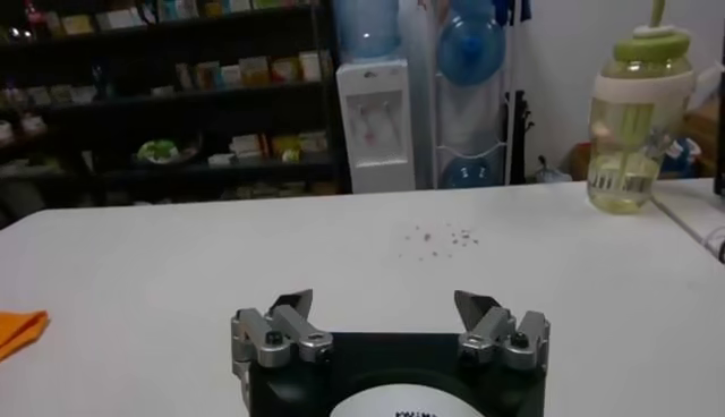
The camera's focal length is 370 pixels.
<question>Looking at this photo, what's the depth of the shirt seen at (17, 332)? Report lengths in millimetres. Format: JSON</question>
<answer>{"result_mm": 464}</answer>
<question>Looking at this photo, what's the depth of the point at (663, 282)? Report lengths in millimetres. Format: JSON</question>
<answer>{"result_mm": 410}</answer>
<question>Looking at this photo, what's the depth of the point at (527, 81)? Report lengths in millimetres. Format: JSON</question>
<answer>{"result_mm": 1813}</answer>
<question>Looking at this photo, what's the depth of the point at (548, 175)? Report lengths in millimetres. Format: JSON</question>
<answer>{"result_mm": 1772}</answer>
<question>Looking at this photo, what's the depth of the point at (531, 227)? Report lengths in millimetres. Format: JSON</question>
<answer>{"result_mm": 534}</answer>
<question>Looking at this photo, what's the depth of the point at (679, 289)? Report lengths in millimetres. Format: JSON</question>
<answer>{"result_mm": 399}</answer>
